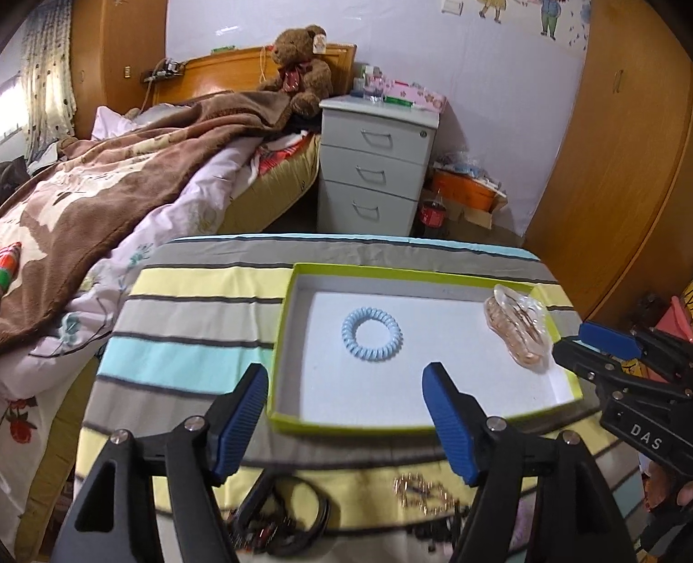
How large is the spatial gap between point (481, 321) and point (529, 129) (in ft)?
4.162

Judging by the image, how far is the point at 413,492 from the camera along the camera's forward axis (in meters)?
0.152

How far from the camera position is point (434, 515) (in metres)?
0.140

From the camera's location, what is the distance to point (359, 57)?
40.24 inches

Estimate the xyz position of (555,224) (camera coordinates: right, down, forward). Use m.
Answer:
(0.889, -0.253, 0.934)

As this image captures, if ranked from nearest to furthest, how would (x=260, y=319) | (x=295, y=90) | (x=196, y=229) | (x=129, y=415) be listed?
(x=129, y=415), (x=260, y=319), (x=196, y=229), (x=295, y=90)

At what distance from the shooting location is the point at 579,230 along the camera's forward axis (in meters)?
0.728

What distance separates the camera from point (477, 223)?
1.083 m

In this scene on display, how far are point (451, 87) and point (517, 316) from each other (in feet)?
4.058

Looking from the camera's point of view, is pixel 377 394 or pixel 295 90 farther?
pixel 295 90

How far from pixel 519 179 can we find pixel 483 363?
131.7 cm

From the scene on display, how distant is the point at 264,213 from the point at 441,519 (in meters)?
0.828

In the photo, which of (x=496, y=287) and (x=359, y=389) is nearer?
(x=359, y=389)

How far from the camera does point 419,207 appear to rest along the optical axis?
1.095 metres

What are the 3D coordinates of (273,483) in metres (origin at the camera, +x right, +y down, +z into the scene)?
(-0.047, 0.128, 0.140)

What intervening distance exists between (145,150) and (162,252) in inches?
32.18

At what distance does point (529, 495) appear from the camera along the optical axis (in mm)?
142

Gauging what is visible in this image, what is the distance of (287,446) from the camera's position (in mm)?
172

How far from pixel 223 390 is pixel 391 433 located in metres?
0.133

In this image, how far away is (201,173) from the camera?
0.566m

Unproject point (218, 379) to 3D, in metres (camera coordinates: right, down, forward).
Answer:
(-0.105, 0.079, 0.202)

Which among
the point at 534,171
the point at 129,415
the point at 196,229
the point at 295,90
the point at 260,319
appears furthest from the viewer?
the point at 534,171

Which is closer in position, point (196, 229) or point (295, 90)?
point (196, 229)
